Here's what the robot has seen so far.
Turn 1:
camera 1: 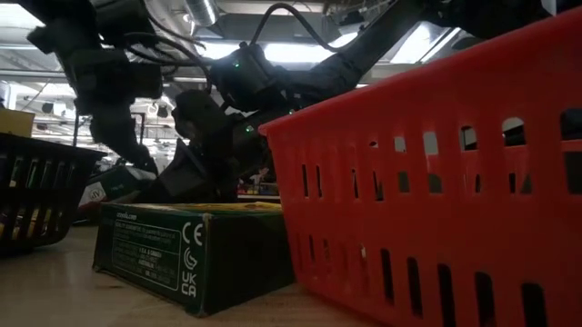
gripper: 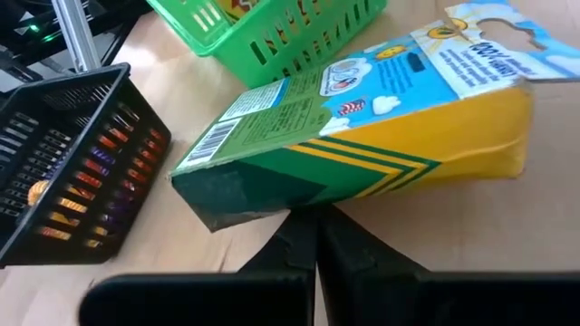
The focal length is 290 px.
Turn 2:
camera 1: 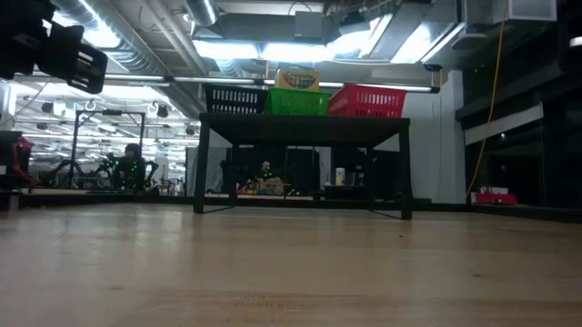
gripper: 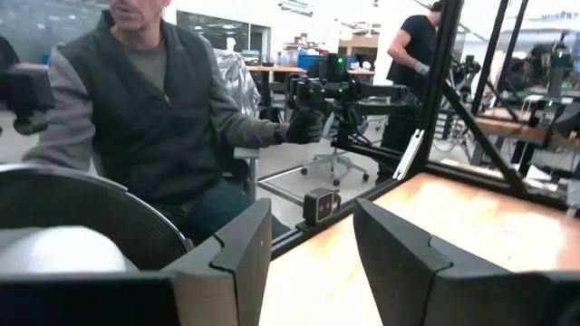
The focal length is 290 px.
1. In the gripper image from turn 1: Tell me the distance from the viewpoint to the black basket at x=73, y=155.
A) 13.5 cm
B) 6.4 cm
A
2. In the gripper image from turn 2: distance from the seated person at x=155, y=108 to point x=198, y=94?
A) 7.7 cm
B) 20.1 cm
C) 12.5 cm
C
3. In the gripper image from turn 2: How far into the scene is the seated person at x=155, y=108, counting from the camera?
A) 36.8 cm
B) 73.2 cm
B
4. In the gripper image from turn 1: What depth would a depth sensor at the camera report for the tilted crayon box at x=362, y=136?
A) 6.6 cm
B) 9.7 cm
A
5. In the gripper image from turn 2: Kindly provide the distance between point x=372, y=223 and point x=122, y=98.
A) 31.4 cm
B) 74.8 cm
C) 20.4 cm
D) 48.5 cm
B
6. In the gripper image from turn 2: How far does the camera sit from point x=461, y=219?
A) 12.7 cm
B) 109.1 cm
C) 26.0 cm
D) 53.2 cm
D
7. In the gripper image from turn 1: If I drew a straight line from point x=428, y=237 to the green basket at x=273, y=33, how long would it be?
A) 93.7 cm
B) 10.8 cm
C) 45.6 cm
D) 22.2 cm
B
